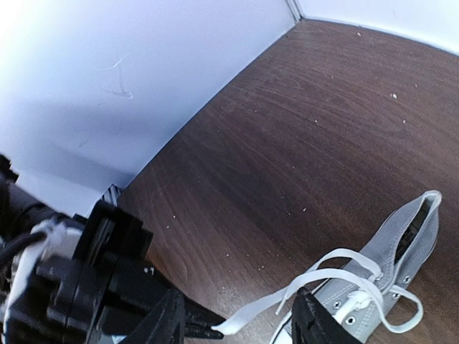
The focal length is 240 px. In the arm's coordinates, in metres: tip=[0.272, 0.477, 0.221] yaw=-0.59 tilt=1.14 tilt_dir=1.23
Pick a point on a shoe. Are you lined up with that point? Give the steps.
Shoe: pixel (359, 293)
Where the gripper would land if lowered straight down: (323, 311)
Offset right in the image ≈ 0.047 m
Offset up in the image ≈ 0.007 m
Image right, in the arm's axes = (cos(yaw), sin(yaw)) = (cos(-0.59), sin(-0.59)) = (0.831, -0.556)
Image up, in the arm's axes = (-sin(yaw), cos(yaw)) = (0.556, 0.831)
Move = offset right × image right + offset up × image up = 0.047 × (0.831, -0.556) + 0.007 × (0.556, 0.831) = (0.043, -0.020) m
New position = tip + move = (0.272, 0.477) + (0.043, -0.020) = (0.315, 0.457) m
Length of the move = √(0.043² + (-0.020)²) = 0.047 m
Lined up (within 0.02 m)? 0.047 ≥ 0.02, so no
